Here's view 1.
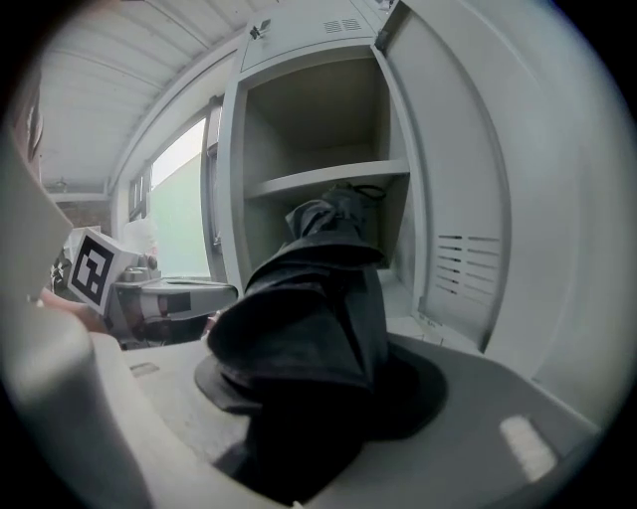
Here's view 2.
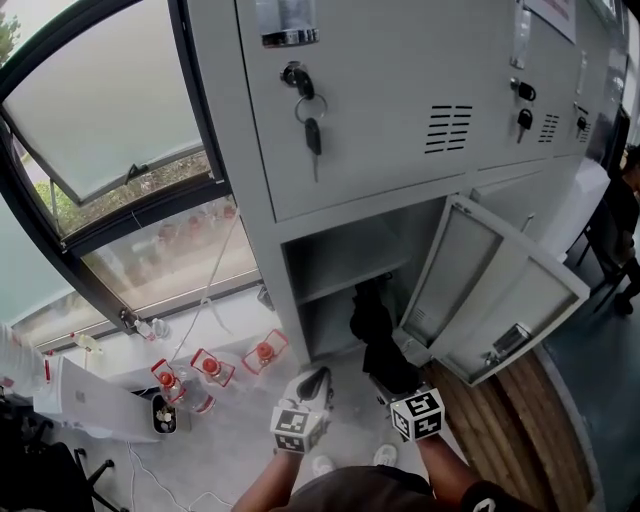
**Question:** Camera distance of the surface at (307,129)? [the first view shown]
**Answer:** 365 mm

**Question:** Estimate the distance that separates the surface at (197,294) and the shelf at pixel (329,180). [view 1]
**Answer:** 231 mm

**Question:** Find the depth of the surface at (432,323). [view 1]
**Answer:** 135 mm

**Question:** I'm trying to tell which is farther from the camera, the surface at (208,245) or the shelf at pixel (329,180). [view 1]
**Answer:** the surface at (208,245)

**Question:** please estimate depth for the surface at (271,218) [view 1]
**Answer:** 303 mm

